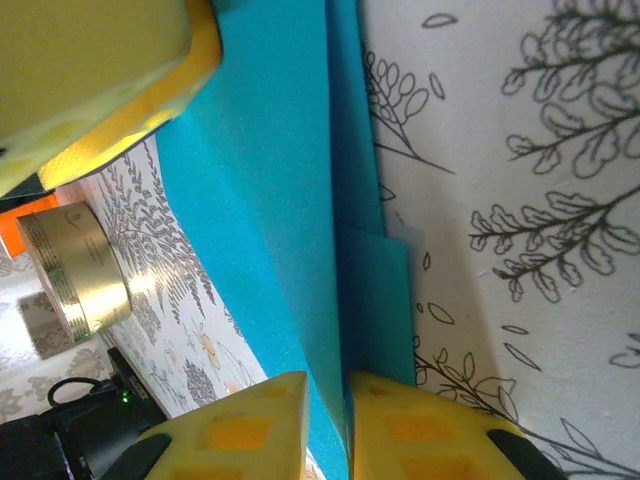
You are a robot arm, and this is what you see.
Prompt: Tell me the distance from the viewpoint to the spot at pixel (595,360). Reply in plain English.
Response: The spot at pixel (595,360) sits 0.051 meters from the camera.

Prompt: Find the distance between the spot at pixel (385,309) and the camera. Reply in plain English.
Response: The range from the camera to the spot at pixel (385,309) is 0.076 meters.

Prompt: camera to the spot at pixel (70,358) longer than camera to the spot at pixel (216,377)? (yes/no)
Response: yes

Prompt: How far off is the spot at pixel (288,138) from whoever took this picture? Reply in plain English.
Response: The distance from the camera to the spot at pixel (288,138) is 0.078 meters.

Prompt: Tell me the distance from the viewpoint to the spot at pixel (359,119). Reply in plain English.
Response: The spot at pixel (359,119) sits 0.065 meters from the camera.

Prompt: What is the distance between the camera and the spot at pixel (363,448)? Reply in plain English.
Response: The spot at pixel (363,448) has a depth from the camera of 0.060 meters.

